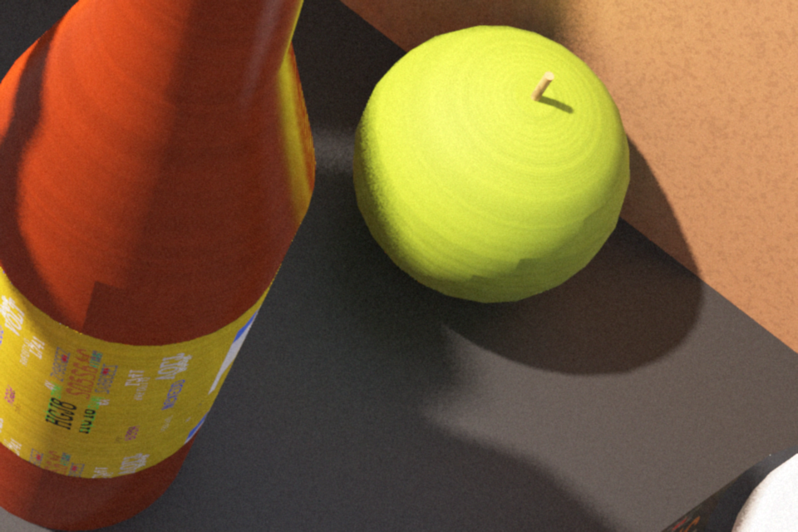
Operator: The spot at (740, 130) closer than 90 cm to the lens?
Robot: Yes.
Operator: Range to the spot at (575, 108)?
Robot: 41.6 cm.
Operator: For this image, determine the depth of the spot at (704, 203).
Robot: 46.4 cm.
